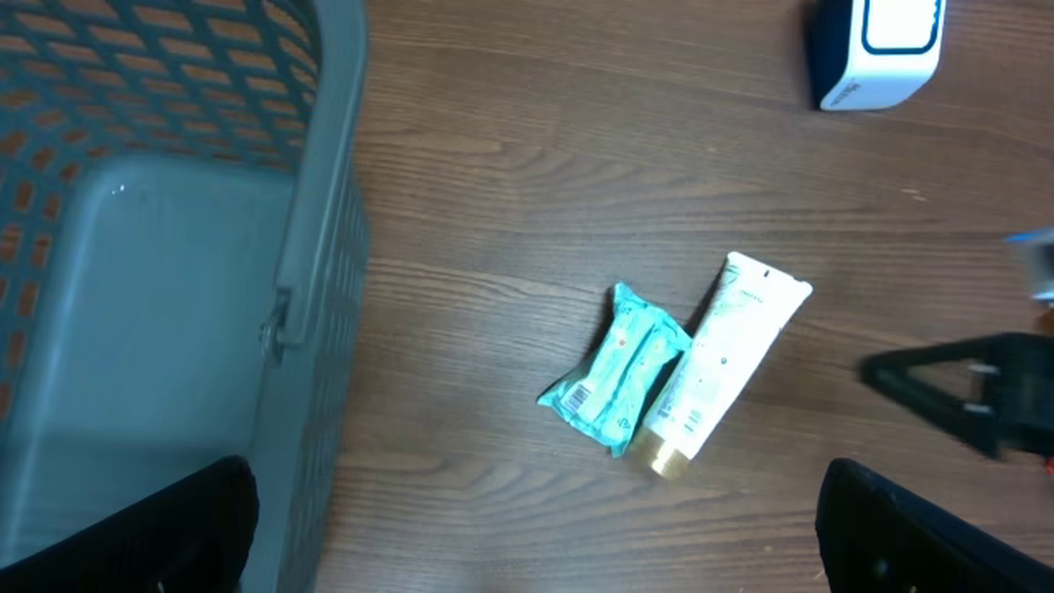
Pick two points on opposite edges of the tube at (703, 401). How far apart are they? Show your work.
Actual size ≈ 20.1 cm
Endpoints: (666, 476), (771, 269)
Size in the image = √((771 − 666)² + (476 − 269)²) = 232 px
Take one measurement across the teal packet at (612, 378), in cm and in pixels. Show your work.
Actual size ≈ 12.3 cm
Endpoints: (578, 430), (660, 309)
Size in the image = √((660 − 578)² + (430 − 309)²) = 146 px
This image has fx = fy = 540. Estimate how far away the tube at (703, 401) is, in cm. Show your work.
Distance = focal length × actual size / size in the image = 540 × 20.1 / 232 = 46.8 cm
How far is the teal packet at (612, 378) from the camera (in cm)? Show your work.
Distance = focal length × actual size / size in the image = 540 × 12.3 / 146 = 45.5 cm
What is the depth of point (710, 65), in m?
0.523
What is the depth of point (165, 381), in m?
0.432
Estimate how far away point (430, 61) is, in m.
0.495
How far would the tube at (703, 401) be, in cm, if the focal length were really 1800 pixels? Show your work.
Distance = focal length × actual size / size in the image = 1800 × 20.1 / 232 = 155.9 cm
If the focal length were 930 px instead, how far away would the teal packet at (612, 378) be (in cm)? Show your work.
Distance = focal length × actual size / size in the image = 930 × 12.3 / 146 = 78.3 cm
